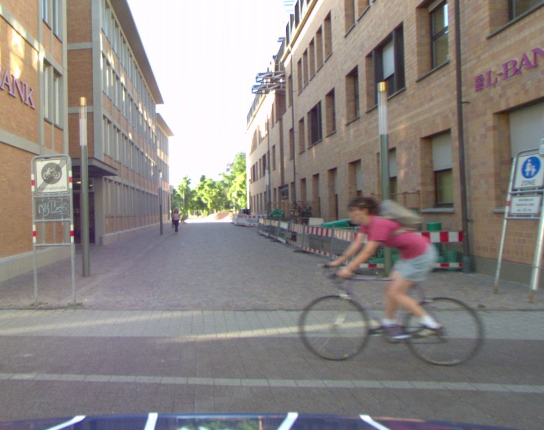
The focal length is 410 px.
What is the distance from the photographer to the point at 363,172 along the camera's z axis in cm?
1774

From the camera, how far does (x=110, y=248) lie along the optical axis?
17.9 meters

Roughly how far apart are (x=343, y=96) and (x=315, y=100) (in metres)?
4.74

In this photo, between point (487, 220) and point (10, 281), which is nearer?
point (10, 281)

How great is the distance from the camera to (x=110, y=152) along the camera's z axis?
21.0m

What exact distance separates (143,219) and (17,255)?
24.8m

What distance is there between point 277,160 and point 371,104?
1958 centimetres

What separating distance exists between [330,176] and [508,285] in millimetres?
12641

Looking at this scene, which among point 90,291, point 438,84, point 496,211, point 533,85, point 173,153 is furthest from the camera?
point 173,153

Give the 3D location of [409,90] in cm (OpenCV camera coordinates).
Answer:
(375, -374, 1401)

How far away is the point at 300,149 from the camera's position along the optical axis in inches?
1110

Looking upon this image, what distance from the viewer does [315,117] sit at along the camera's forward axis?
25.2 meters

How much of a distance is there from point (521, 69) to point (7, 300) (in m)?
11.1

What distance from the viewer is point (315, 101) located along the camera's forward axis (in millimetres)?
24320

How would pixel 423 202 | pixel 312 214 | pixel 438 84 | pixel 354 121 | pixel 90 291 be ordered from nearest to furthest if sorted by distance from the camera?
1. pixel 90 291
2. pixel 438 84
3. pixel 423 202
4. pixel 354 121
5. pixel 312 214

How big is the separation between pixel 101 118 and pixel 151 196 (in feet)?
61.7

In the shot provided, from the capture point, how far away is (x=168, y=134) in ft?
184

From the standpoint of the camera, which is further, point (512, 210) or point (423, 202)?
point (423, 202)

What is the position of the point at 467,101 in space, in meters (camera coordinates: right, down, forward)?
(4.22, -2.65, 11.30)

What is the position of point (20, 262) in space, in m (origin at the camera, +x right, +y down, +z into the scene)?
(-6.43, 1.25, 9.31)

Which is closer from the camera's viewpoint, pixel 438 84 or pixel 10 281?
pixel 10 281

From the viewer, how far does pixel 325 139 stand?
2250 cm

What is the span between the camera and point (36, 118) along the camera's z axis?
431 inches
